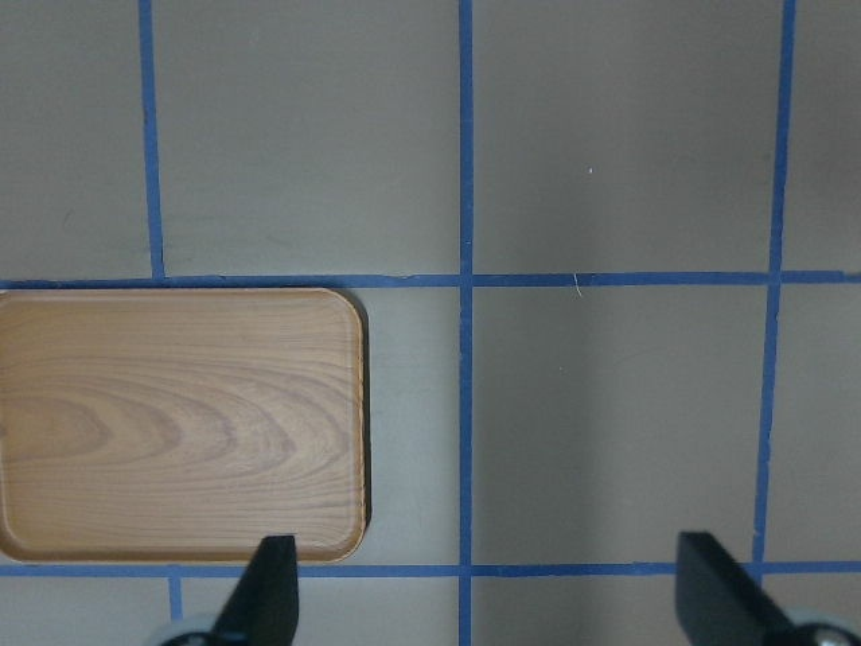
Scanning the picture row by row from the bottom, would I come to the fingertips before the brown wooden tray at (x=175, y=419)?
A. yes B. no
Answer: A
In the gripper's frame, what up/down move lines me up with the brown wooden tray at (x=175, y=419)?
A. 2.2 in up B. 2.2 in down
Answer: B
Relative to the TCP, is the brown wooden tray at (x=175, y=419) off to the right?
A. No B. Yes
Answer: A
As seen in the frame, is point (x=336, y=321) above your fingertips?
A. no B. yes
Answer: B
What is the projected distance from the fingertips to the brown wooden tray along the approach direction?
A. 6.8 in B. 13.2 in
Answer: B
